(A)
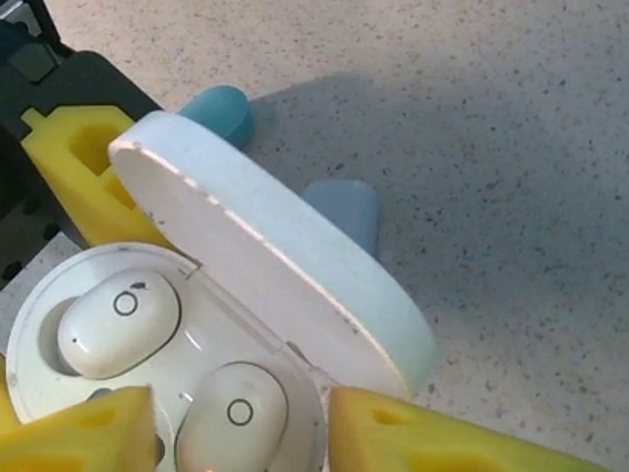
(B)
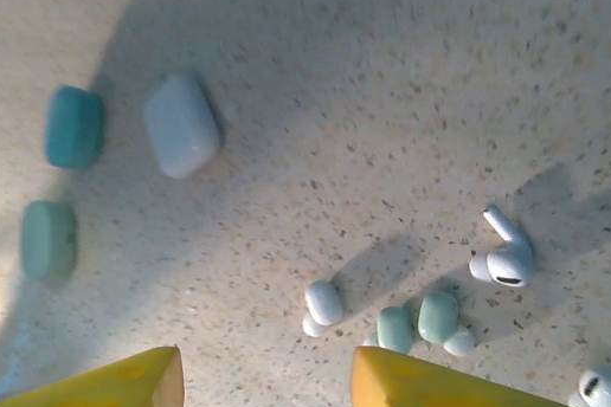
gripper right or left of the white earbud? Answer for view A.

Right

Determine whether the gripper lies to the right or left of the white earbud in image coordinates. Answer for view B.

Left

